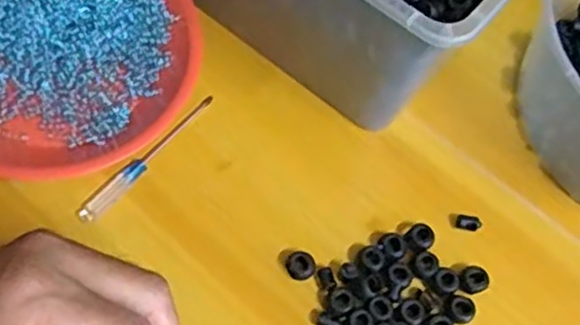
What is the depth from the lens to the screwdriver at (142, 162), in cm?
45.0
